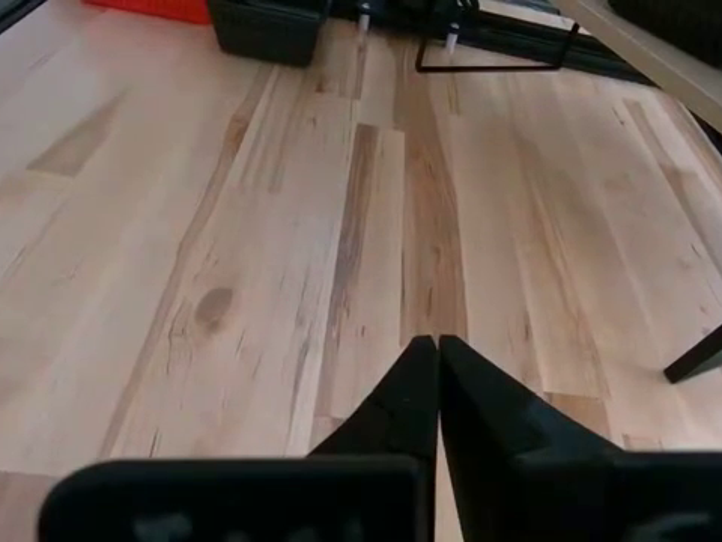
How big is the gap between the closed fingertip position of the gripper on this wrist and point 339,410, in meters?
0.162

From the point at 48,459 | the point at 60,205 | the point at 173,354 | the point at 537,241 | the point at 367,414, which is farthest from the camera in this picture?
the point at 537,241

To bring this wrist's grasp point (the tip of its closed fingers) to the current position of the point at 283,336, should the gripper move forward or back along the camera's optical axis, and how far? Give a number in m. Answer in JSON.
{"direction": "forward", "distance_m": 0.176}

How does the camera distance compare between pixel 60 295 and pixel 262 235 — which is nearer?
pixel 60 295

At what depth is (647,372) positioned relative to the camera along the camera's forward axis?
303 millimetres

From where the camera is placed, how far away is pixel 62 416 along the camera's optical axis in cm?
23.7

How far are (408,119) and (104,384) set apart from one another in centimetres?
33.7

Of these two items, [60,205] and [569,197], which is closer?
[60,205]

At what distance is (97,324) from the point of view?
27.2cm

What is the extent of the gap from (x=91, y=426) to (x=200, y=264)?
110 millimetres

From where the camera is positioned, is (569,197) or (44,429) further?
(569,197)

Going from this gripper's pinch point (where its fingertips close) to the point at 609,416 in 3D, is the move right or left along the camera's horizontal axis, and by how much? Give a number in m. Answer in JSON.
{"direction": "right", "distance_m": 0.129}

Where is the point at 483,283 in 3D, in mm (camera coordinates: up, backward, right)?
(-9, -335, 85)

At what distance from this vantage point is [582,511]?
0.041 meters

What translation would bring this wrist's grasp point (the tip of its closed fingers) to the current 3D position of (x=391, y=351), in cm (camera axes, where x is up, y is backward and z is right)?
(-2.8, -17.9, 0.0)

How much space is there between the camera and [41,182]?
1.099 ft

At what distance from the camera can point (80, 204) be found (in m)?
0.328

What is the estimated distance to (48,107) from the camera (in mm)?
390

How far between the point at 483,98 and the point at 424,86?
6.4cm

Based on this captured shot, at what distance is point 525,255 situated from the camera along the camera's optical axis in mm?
360

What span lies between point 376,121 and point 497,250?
17.5 centimetres

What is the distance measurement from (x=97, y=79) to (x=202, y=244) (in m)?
0.215

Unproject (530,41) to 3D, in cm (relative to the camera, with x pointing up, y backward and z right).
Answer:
(28.6, -59.5, 21.1)

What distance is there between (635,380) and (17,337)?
35.3 cm

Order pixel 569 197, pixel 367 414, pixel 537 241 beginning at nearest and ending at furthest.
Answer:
pixel 367 414 < pixel 537 241 < pixel 569 197

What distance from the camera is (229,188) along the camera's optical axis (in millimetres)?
359

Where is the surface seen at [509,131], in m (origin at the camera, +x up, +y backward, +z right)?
(0.138, -0.476, 0.147)
